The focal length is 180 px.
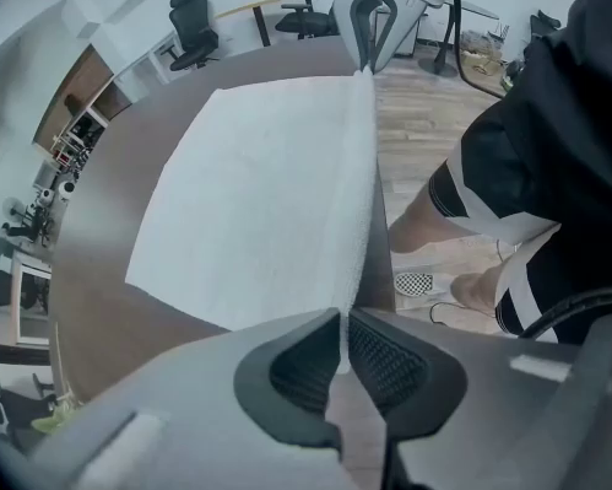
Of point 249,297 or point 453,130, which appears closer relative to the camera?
point 249,297

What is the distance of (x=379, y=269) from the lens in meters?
0.125

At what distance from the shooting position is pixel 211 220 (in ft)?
0.553

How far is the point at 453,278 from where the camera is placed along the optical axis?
0.729 metres

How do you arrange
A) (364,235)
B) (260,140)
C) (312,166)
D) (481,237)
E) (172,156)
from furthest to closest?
(481,237) → (172,156) → (260,140) → (312,166) → (364,235)

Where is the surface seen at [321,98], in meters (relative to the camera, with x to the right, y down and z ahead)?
(0.013, -0.172, 0.179)

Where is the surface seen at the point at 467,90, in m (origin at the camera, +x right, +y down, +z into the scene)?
(1.451, -1.405, 0.928)

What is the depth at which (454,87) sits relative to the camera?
96.4 cm

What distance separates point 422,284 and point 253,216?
866 millimetres

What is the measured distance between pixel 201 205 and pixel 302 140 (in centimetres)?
12.0

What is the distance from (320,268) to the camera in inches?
5.51

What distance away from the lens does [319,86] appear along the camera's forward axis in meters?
0.187

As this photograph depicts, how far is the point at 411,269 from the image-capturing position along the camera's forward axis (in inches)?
31.26

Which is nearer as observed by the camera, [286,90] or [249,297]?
[249,297]

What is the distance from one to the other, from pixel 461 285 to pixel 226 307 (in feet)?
2.519

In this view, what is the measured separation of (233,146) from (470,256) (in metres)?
1.076

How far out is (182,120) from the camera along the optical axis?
0.778 feet

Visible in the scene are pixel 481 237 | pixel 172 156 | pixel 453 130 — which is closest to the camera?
pixel 172 156

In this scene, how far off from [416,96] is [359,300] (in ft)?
5.641

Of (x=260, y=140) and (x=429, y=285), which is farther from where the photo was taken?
(x=429, y=285)

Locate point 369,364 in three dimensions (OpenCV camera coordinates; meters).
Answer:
(0.031, 0.063, 0.086)

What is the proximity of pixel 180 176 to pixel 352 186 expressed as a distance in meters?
0.201

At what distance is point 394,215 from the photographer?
0.876 metres
